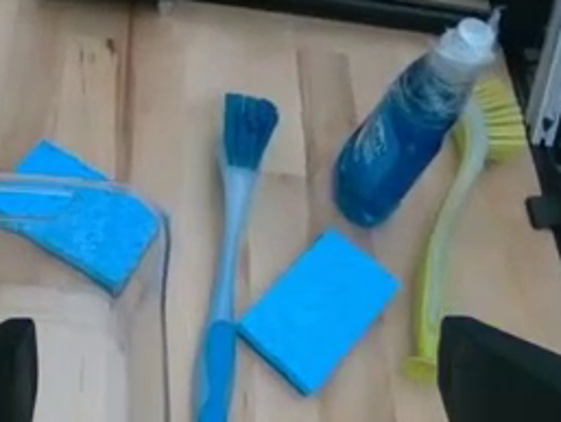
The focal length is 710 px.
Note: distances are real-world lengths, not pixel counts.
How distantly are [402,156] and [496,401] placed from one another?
14.80 inches

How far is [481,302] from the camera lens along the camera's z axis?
1.712 feet

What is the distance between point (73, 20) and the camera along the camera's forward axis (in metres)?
0.55

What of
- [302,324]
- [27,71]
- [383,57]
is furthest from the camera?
[383,57]

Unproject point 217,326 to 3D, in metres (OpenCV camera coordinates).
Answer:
(-0.040, 0.071, 0.433)

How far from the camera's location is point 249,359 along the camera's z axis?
0.45 m

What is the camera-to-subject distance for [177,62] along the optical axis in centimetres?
55.3

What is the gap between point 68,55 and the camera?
52.7cm

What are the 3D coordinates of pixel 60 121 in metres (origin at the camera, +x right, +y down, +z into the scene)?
(-0.160, -0.065, 0.495)

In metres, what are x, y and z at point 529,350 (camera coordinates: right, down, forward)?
(0.032, 0.018, 0.096)

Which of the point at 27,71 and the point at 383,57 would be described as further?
the point at 383,57

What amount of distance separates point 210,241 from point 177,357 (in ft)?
0.28

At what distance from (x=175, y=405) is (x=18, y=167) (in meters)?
0.19

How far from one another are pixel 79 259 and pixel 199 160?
12.4 centimetres

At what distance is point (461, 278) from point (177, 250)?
0.21 metres

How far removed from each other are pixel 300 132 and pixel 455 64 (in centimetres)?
16.5

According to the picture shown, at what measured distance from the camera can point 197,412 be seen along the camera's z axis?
0.41 meters

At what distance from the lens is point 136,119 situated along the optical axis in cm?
51.5

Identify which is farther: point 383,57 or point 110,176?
point 383,57

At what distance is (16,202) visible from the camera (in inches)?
17.43

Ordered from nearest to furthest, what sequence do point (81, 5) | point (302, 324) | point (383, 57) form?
1. point (302, 324)
2. point (81, 5)
3. point (383, 57)

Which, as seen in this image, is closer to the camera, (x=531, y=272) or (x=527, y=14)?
(x=531, y=272)

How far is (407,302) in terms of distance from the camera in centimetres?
50.1
